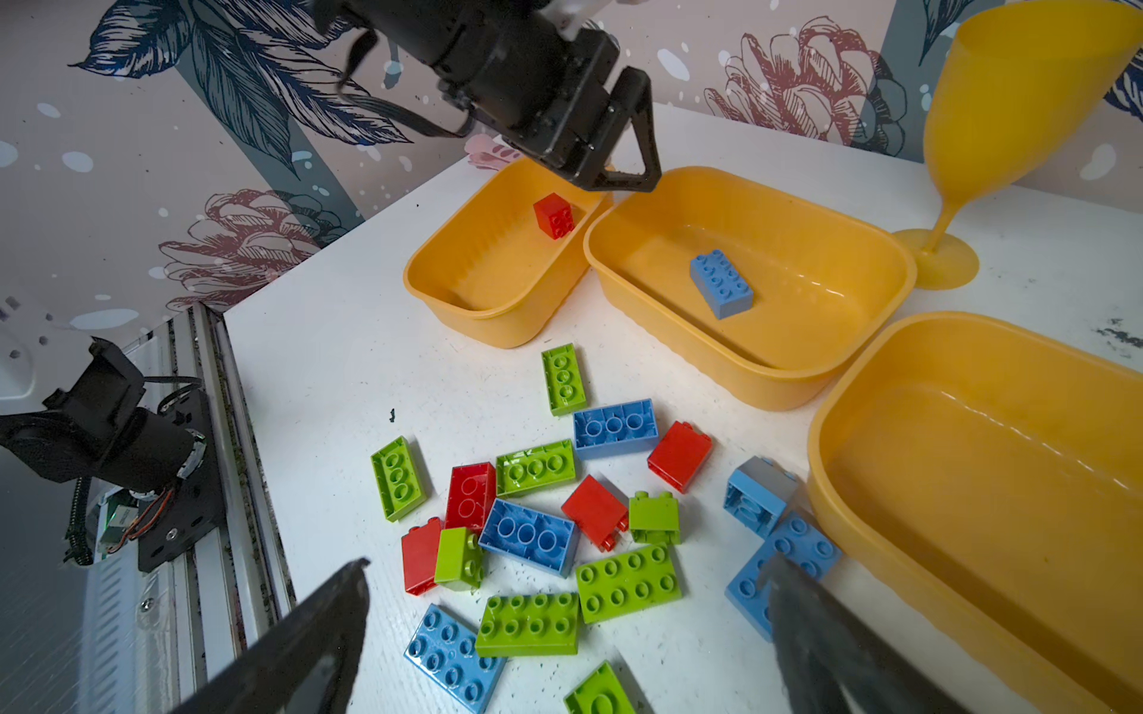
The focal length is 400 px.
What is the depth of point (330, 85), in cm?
60.0
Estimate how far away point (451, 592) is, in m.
0.29
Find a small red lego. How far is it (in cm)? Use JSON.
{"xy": [422, 539], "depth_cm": 30.2}
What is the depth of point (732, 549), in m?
0.27
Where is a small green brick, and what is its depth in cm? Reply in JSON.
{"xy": [525, 626], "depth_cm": 25.1}
